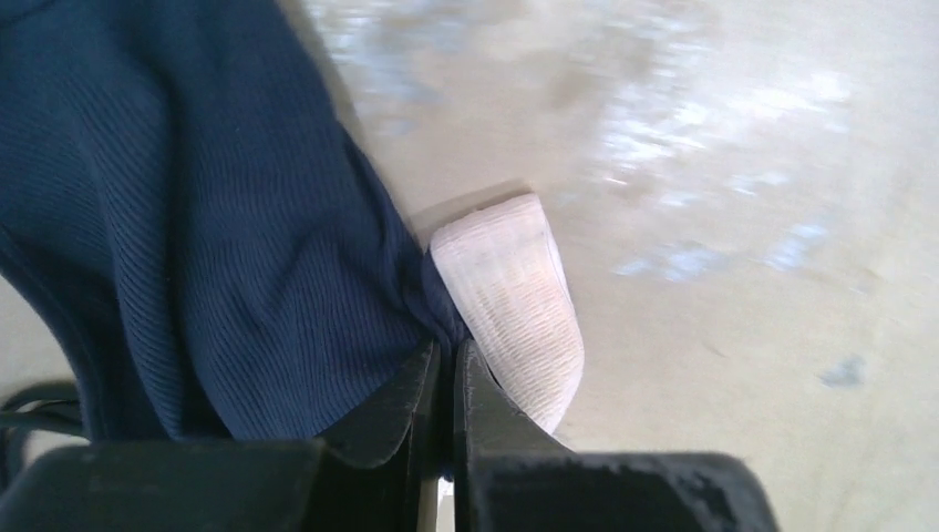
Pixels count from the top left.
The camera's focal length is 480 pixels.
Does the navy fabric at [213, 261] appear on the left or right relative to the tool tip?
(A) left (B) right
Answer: A
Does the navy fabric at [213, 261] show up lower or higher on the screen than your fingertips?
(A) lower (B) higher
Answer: B
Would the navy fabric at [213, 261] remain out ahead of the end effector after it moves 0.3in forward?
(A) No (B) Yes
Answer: B
